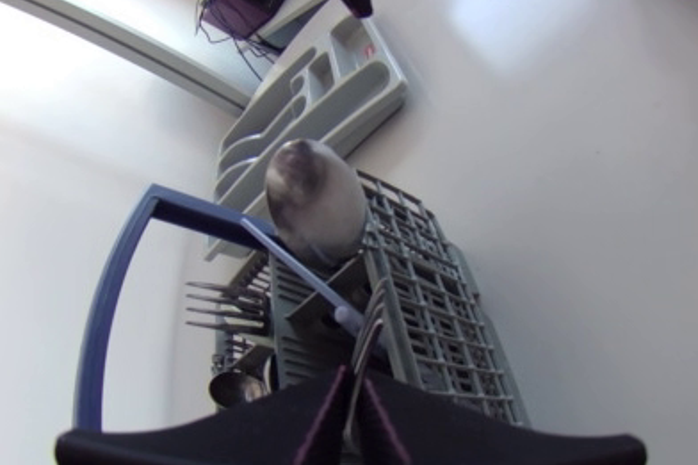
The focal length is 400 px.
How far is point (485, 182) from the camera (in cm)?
29.3
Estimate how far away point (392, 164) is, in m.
0.386
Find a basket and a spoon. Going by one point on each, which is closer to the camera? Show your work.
Basket: pixel (460, 319), depth ≈ 19.9 cm
Spoon: pixel (316, 195), depth ≈ 14.0 cm
Comparison: 14.0 < 19.9
Closer to the camera: spoon
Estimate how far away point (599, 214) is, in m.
0.215
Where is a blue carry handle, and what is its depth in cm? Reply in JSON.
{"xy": [109, 319], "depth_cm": 14.1}
